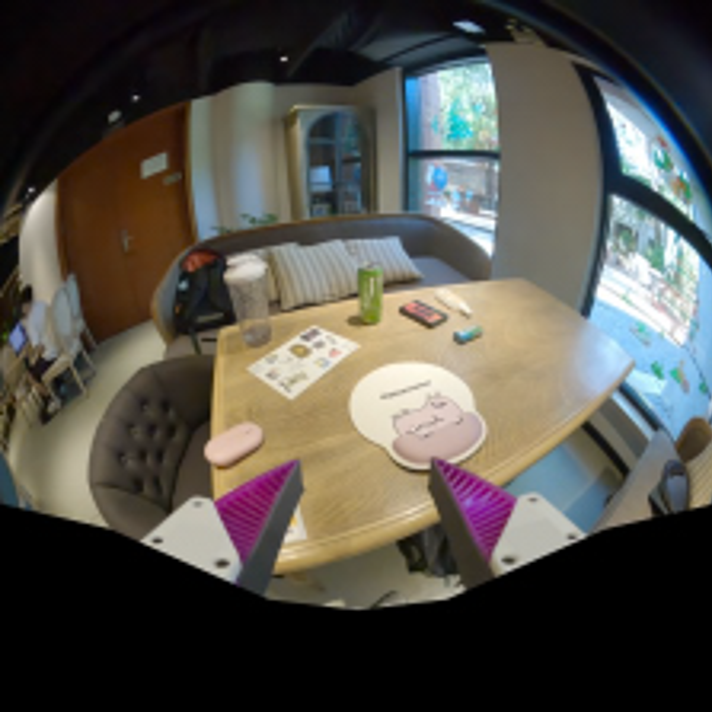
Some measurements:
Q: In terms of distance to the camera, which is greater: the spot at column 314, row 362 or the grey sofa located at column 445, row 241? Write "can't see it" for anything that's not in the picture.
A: grey sofa located at column 445, row 241
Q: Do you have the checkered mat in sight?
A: nope
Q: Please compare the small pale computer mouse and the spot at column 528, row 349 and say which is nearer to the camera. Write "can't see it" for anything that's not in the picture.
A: small pale computer mouse
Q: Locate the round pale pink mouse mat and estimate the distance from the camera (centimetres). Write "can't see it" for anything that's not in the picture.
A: column 419, row 416, 45.7 cm
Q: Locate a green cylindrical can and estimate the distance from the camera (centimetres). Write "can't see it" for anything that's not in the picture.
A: column 368, row 295, 66.2 cm
